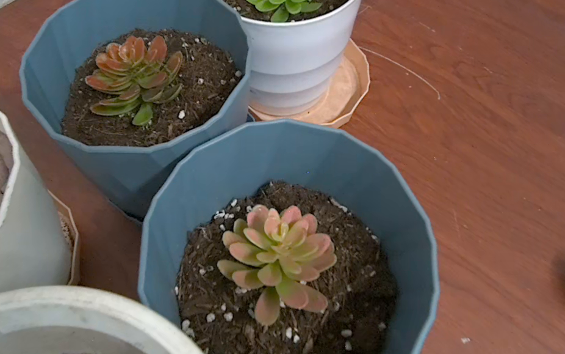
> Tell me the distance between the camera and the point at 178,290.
231mm
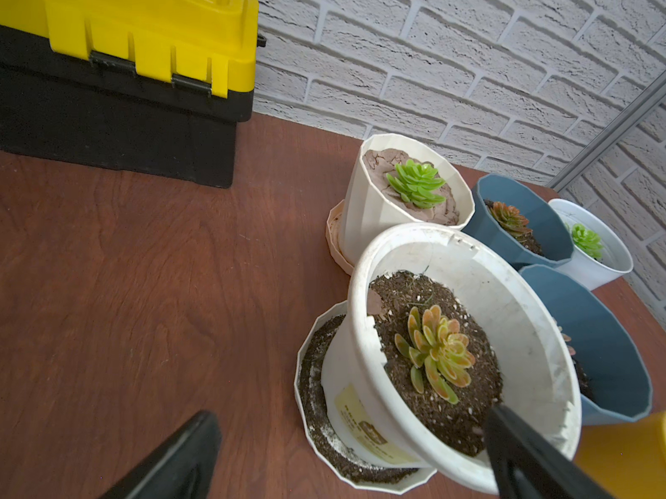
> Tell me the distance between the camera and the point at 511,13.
461mm
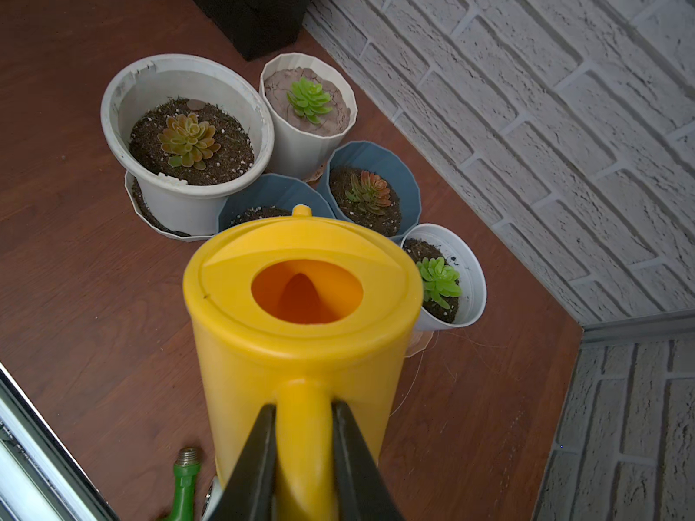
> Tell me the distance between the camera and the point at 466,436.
477mm
